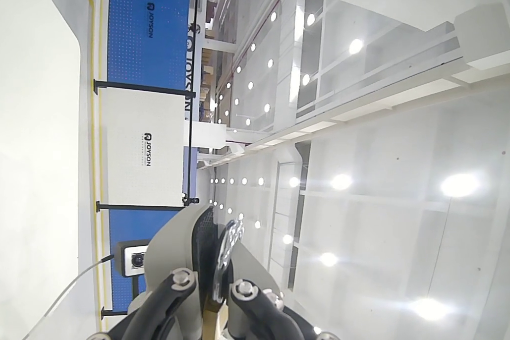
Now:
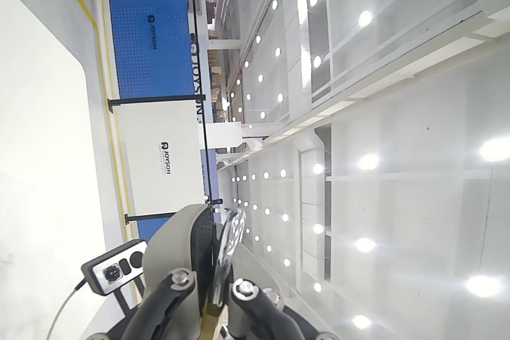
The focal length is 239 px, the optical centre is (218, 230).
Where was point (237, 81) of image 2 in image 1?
[227, 84]
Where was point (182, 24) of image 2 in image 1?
[180, 17]
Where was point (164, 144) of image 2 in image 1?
[147, 135]
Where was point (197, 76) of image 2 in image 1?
[188, 72]
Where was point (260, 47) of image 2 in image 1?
[254, 55]
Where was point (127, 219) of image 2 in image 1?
[99, 206]
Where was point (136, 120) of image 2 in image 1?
[121, 106]
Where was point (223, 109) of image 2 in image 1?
[210, 110]
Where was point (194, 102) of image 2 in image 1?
[183, 97]
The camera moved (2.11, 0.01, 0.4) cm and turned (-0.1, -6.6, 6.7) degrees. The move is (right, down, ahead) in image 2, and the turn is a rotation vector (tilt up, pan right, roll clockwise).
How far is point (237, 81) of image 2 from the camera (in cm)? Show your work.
Same point in image 1: (227, 84)
Lens distortion: small
Without the rotation = (227, 84) rotated by (0.1, 6.6, -6.7) degrees = (237, 81)
Disparity in x = 237 - 237 = 0 px, too small to triangulate
Depth: about 849.5 cm
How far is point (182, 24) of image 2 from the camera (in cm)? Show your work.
Same point in image 1: (180, 17)
Lens distortion: too large to triangulate
Depth: about 271.0 cm
